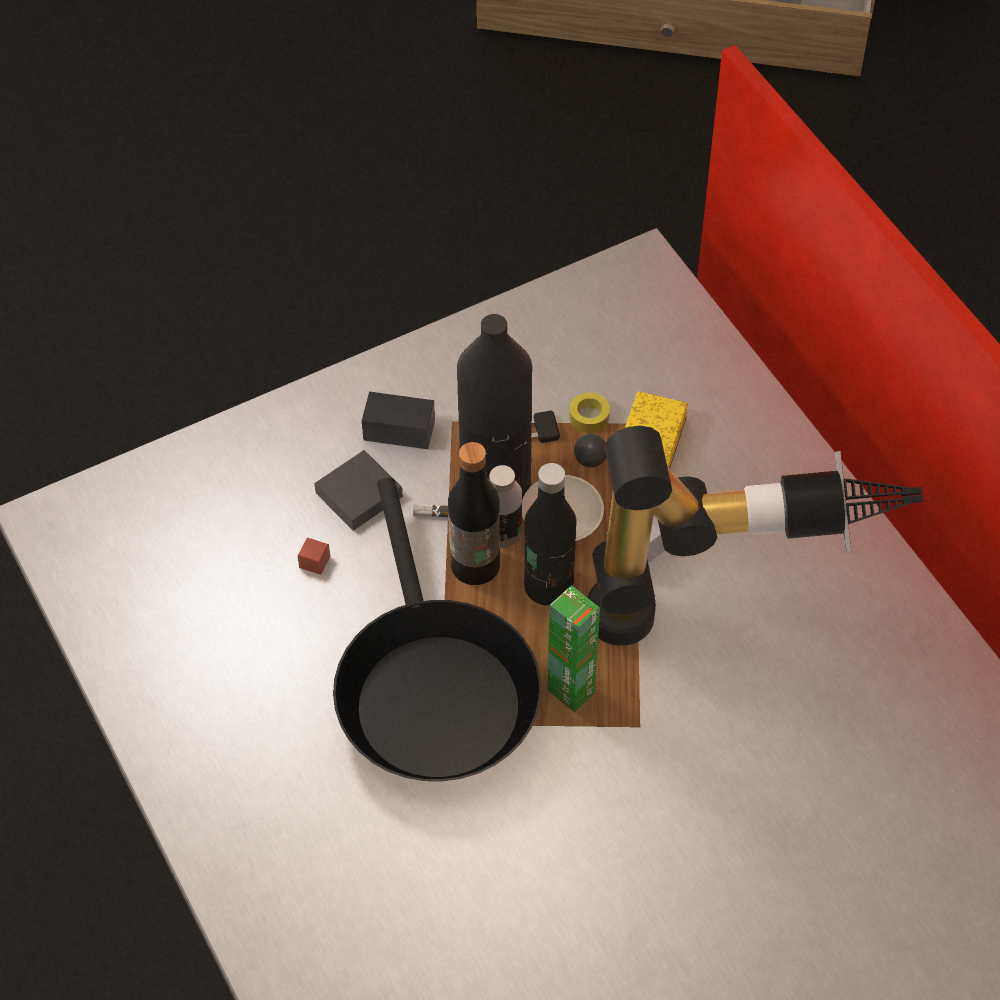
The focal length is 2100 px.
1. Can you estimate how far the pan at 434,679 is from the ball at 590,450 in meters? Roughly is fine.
about 0.4m
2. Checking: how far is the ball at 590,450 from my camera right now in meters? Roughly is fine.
about 2.6m
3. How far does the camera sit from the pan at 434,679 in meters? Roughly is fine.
about 2.5m
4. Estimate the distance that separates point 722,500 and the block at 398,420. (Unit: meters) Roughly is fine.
about 0.5m
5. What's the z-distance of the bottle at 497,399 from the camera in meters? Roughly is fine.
about 2.4m
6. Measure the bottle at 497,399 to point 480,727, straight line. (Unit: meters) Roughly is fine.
about 0.4m
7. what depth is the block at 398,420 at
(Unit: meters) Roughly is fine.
about 2.6m
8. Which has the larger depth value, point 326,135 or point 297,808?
point 326,135
